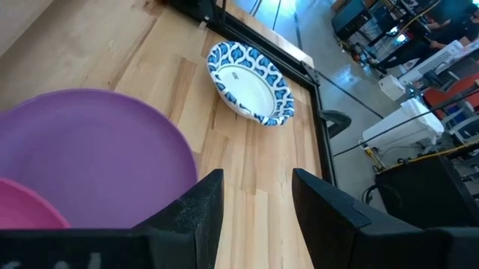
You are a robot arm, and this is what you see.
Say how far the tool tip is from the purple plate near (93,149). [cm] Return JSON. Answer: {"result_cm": 22.0}
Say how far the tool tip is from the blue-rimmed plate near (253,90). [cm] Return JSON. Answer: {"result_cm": 38.8}
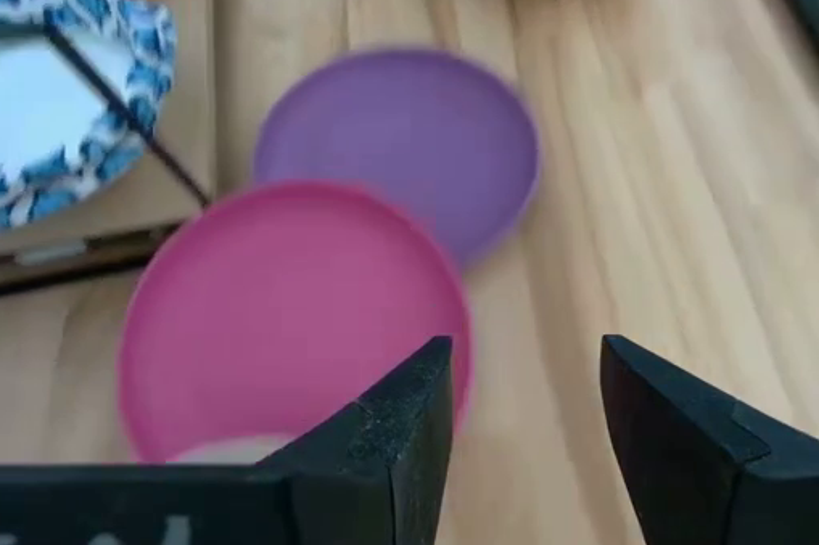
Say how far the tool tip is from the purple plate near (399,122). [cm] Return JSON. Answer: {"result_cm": 31.7}
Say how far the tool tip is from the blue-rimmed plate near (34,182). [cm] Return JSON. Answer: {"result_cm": 28.8}
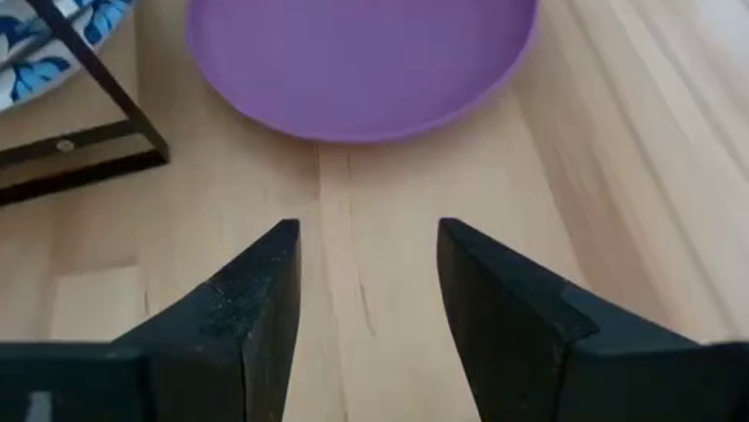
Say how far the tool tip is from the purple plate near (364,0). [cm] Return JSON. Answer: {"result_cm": 22.7}
